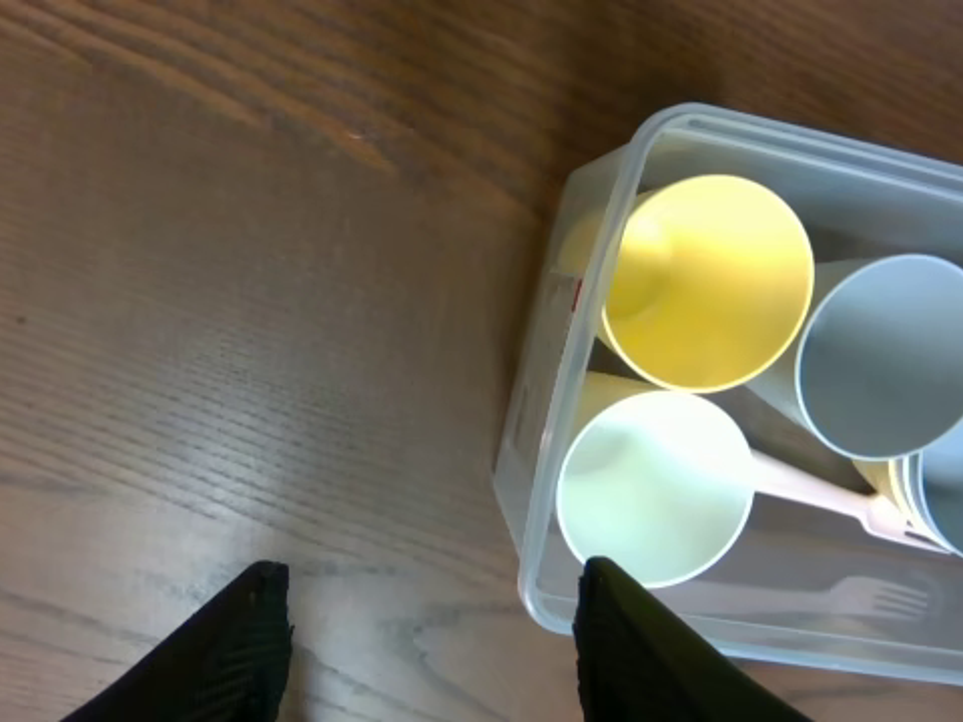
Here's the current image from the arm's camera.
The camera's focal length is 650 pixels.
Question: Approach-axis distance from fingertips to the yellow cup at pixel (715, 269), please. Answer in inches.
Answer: 7.4

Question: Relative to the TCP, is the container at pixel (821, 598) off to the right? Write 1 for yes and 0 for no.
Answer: 1

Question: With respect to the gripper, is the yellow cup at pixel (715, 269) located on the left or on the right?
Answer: right

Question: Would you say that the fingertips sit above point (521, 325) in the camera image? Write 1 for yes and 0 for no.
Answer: 0

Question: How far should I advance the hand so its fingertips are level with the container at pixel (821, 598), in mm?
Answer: 195

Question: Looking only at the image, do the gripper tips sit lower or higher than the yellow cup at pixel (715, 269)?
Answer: lower

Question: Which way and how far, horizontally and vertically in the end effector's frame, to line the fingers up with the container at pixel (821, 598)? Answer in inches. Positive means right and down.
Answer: [8.8, 8.1]

